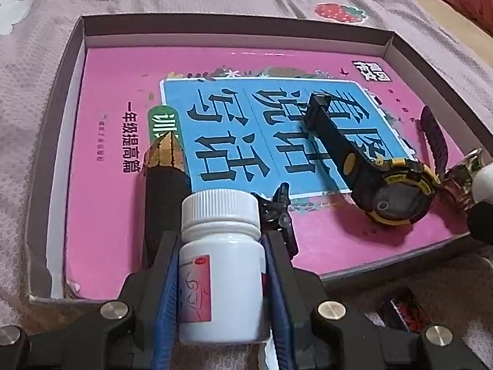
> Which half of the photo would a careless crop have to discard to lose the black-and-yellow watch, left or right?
Right
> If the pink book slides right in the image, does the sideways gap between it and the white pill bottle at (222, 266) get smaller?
Yes
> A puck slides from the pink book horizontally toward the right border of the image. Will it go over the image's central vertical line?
Yes
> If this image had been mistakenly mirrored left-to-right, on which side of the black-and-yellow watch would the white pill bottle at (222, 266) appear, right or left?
Right
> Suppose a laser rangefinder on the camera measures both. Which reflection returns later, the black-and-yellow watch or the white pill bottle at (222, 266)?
The black-and-yellow watch
